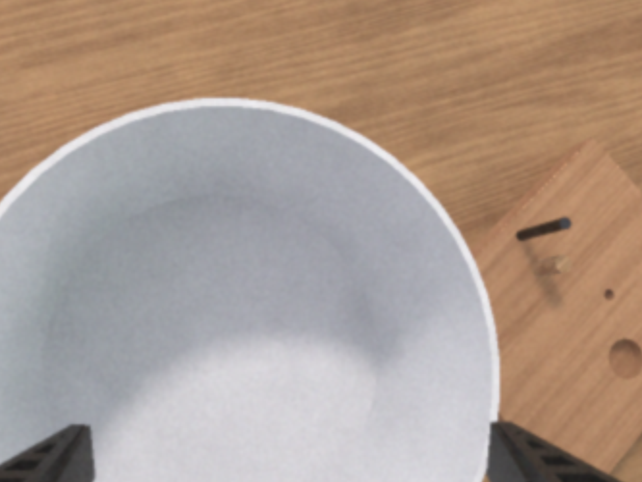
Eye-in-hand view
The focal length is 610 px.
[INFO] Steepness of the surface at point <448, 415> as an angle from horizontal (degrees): 86°
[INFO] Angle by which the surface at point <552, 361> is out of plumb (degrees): 90°
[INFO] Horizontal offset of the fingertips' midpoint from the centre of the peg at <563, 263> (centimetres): 17.5 centimetres
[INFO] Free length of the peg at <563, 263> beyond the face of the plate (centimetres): 2.2 centimetres
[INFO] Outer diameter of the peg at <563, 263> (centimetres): 0.9 centimetres
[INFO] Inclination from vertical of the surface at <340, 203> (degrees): 6°
